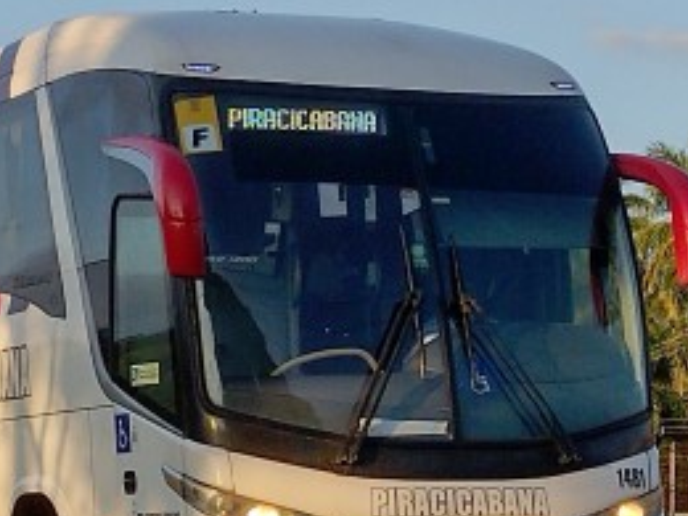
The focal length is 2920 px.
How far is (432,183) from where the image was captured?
591 inches

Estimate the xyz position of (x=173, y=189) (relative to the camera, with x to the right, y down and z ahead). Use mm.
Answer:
(-811, -328, 13894)

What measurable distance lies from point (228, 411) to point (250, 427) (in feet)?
0.43

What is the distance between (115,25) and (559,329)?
116 inches

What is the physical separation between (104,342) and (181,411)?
92 centimetres

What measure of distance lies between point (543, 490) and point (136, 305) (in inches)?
89.1

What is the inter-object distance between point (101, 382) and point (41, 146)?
1692mm

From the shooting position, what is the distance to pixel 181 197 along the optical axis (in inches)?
546

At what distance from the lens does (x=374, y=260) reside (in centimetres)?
1462

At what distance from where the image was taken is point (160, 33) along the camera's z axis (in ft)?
50.7

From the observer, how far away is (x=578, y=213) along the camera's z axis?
50.2 ft

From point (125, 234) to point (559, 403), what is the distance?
7.79ft

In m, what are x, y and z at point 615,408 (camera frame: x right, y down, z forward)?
(1.37, 0.76, 14.88)

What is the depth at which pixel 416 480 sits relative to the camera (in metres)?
14.2

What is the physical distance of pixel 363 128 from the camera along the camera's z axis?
1515 cm

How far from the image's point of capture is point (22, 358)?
53.4ft

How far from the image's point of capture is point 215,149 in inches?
583

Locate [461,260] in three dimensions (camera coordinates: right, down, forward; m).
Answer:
(0.59, 0.01, 14.78)
